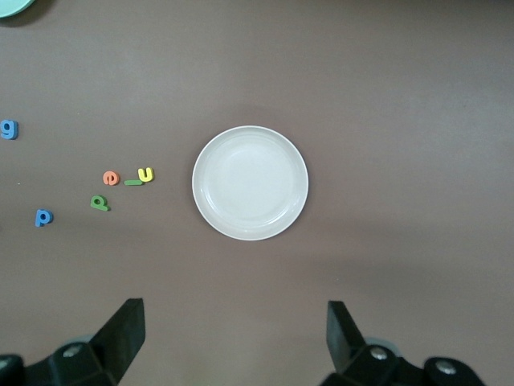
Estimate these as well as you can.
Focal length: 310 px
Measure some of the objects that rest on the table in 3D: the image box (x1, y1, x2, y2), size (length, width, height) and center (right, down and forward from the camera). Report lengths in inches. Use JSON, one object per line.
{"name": "white plate", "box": [192, 126, 308, 240], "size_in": [7.7, 7.6, 0.7], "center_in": [-0.5, -0.6, 21.6]}

